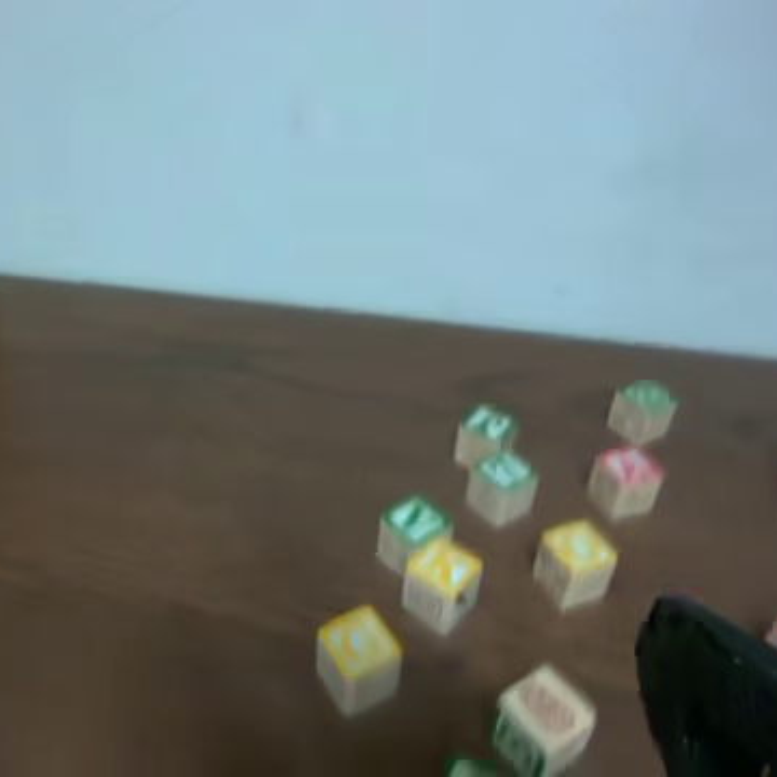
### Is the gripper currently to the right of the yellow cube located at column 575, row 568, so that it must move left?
Nope

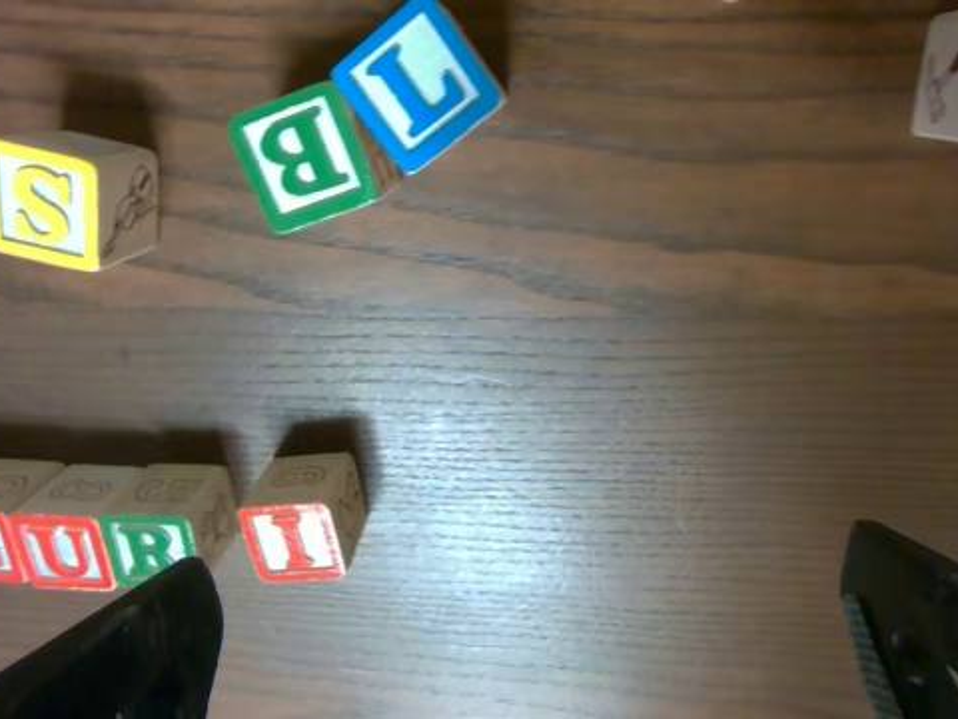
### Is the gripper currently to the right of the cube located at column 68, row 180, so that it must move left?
Yep

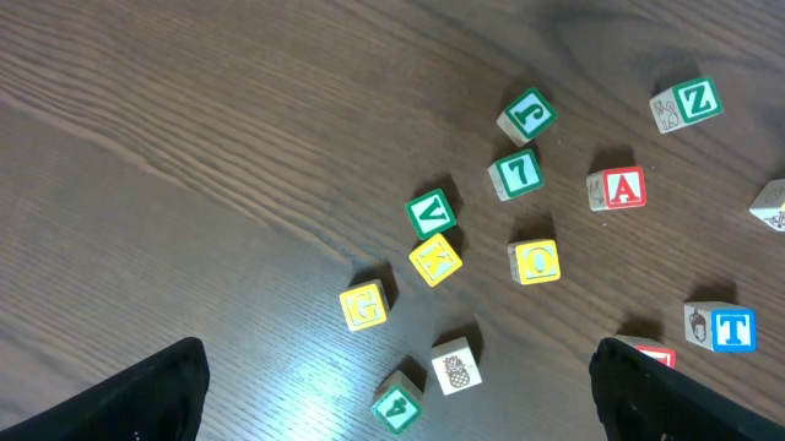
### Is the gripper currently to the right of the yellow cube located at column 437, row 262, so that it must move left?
Nope

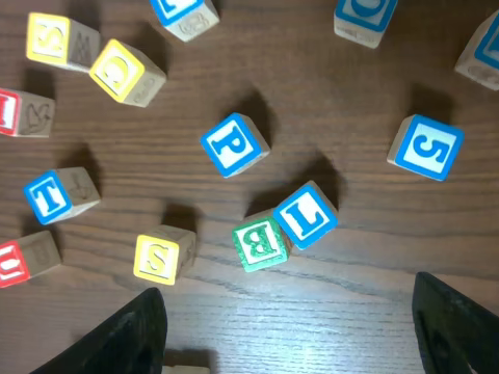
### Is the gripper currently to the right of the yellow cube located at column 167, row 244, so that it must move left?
Yep

